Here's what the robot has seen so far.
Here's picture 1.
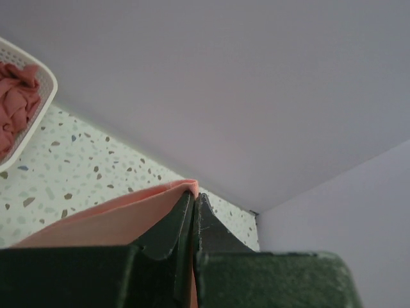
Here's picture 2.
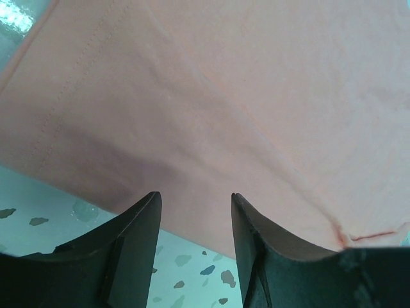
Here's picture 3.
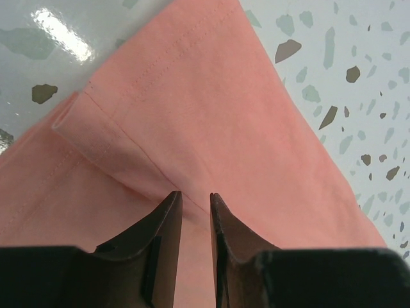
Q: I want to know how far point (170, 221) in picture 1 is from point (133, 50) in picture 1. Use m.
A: 0.601 m
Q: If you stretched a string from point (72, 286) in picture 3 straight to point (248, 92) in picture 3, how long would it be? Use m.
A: 0.155 m
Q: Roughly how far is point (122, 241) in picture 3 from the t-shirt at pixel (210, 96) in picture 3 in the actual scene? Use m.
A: 0.109 m
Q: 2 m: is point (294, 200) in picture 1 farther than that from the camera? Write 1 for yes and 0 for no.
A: 0
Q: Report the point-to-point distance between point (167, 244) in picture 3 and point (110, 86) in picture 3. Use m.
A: 0.085 m
